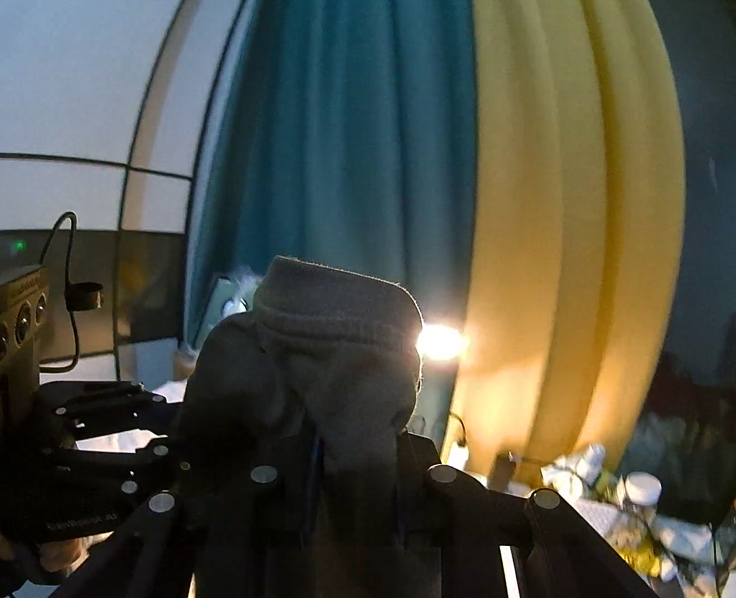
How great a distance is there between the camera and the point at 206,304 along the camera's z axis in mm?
629

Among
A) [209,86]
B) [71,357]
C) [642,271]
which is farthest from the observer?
[209,86]

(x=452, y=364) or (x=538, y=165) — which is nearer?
(x=538, y=165)

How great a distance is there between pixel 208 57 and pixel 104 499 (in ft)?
2.812

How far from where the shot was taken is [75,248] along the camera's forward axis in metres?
0.440

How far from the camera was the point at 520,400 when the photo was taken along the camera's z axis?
1.603 ft

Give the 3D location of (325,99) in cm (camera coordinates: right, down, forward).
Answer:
(-7.9, -40.0, 59.9)

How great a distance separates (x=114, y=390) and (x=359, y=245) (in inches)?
19.14

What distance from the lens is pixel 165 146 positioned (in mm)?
575

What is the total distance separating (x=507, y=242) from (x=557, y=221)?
0.090m

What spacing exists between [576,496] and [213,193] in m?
0.848

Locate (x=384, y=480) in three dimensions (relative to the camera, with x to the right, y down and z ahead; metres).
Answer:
(0.005, 0.046, 0.078)

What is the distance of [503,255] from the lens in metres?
0.484

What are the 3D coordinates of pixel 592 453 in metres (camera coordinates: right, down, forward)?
(0.332, 0.218, 0.381)

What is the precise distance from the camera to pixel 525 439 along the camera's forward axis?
49.2 cm

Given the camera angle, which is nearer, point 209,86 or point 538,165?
point 538,165

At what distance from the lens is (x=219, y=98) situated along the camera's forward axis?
63.6cm

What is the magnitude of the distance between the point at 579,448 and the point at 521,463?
0.341 ft

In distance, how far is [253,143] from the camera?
713 mm

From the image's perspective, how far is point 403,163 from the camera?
52.2 cm

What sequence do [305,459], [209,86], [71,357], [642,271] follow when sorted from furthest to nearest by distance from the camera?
[209,86], [71,357], [642,271], [305,459]

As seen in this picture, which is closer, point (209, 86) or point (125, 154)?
point (125, 154)

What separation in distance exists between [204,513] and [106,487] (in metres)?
0.081
